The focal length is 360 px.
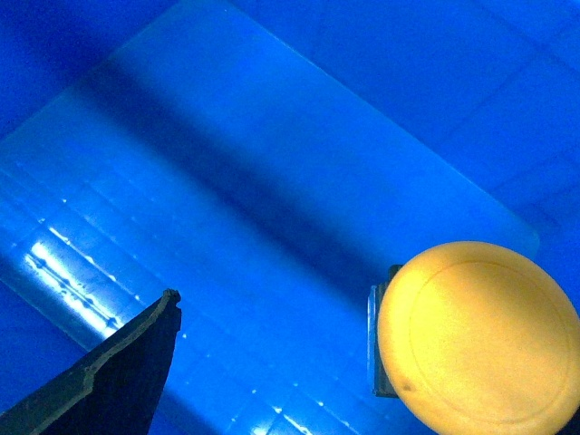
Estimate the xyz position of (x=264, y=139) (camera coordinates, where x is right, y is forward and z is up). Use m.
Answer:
(-0.027, 0.309, 0.072)

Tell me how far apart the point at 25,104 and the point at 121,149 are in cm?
7.2

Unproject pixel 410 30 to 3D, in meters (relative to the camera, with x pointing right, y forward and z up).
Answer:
(0.078, 0.247, 0.132)

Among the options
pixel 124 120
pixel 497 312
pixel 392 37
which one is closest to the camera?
pixel 497 312

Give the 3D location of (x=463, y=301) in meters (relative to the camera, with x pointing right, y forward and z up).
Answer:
(0.033, 0.072, -0.015)

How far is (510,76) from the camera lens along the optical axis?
0.752ft

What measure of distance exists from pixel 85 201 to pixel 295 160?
6.48 inches

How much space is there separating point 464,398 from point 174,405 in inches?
8.97

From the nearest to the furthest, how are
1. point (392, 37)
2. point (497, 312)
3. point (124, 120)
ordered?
1. point (497, 312)
2. point (392, 37)
3. point (124, 120)

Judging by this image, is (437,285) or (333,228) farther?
(333,228)

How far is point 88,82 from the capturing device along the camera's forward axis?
297 millimetres

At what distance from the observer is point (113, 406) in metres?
0.073

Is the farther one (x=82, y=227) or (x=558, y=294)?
(x=82, y=227)

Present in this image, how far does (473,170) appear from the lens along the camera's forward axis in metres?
0.312

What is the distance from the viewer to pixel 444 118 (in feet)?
0.942

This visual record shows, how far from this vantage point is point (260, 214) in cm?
29.1

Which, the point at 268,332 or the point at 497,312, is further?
the point at 268,332

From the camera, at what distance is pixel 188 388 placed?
0.247 meters

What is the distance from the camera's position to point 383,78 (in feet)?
0.966

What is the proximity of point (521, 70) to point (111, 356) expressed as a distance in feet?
0.852

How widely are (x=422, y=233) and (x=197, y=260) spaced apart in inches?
7.24

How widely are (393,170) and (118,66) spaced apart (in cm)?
24.9

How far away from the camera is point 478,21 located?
216 mm
